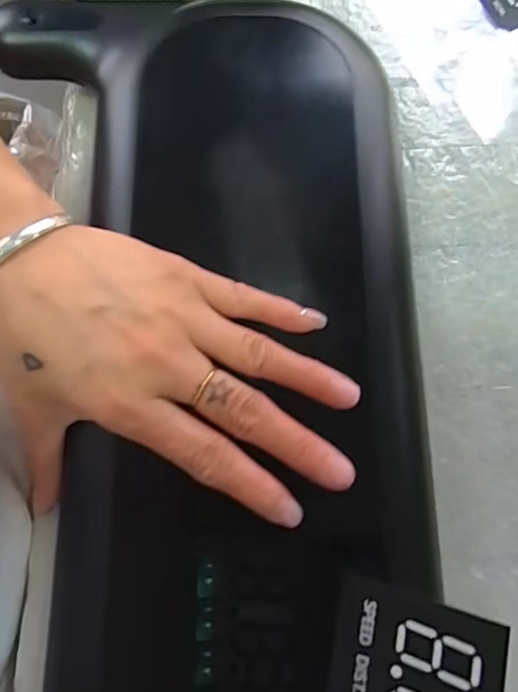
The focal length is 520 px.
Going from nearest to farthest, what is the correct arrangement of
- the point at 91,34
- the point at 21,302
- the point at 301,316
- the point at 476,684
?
the point at 476,684
the point at 21,302
the point at 301,316
the point at 91,34

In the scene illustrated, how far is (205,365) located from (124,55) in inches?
7.25

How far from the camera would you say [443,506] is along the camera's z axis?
26.3 centimetres

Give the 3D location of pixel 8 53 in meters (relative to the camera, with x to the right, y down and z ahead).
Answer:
(-0.139, -0.163, 0.268)

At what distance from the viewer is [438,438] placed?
0.268 metres

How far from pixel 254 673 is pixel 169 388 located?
4.35 inches

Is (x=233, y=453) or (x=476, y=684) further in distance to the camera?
(x=233, y=453)

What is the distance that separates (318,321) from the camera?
0.224 m

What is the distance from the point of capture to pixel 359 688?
17.8cm

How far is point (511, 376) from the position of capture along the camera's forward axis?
27.6 centimetres

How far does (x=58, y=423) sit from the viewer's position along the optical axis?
0.228m

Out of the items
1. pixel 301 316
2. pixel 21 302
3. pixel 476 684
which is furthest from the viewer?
pixel 301 316

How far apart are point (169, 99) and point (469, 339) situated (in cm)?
21.9

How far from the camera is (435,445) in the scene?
267mm

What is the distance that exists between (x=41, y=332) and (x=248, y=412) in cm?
8.5

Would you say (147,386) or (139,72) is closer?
(147,386)

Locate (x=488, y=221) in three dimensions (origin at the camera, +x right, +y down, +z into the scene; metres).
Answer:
(0.129, -0.071, 0.288)

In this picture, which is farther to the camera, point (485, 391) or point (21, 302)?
point (485, 391)

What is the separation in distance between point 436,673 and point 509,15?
36.1 cm

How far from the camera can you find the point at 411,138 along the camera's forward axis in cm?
29.5

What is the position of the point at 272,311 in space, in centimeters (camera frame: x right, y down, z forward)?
(0.6, -1.5, 22.2)

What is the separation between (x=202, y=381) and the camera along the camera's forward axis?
0.207 metres

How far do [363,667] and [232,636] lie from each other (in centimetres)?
5.9
